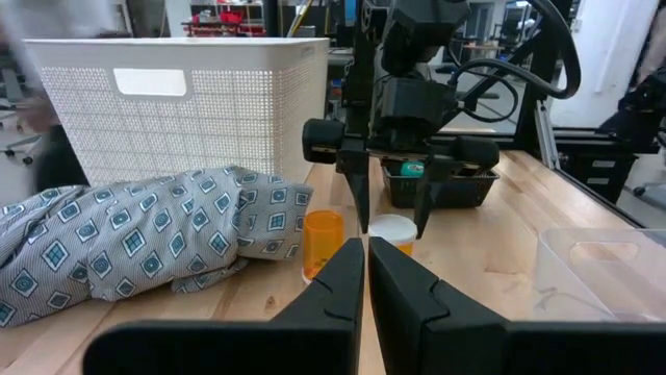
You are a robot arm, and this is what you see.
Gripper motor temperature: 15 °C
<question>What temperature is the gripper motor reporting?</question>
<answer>15 °C</answer>
<question>Range to the surface at (227, 209)? Use a full sentence.</question>
<answer>The estimated depth of the surface at (227, 209) from the camera is 0.325 m.</answer>
<question>What distance is there between the spot seen at (324, 242) and the surface at (208, 292)? Use a full sentence.</question>
<answer>Measured in 3D, the distance from the spot seen at (324, 242) to the surface at (208, 292) is 0.133 m.</answer>
<question>How much more remote from the camera is the surface at (283, 256) than the spot seen at (324, 242)? Use a full sentence.</question>
<answer>Taking the spot seen at (324, 242) as the reference, the surface at (283, 256) is farther away by 0.049 m.</answer>
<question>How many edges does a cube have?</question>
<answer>Twelve edges</answer>
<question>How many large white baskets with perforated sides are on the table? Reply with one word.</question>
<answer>One</answer>
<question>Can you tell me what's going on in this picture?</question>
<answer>A black robotic gripper hangs over a wooden table holding orange containers with white lids, a patterned grey cloth, a white basket and a clear plastic bin.</answer>
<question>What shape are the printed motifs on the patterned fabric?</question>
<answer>The motifs are diamond-shaped.</answer>
<question>How far do you reckon the surface at (496, 247) is from the surface at (193, 109)? Use a full sentence.</question>
<answer>The vector from the surface at (496, 247) to the surface at (193, 109) has a length of 0.390 m.</answer>
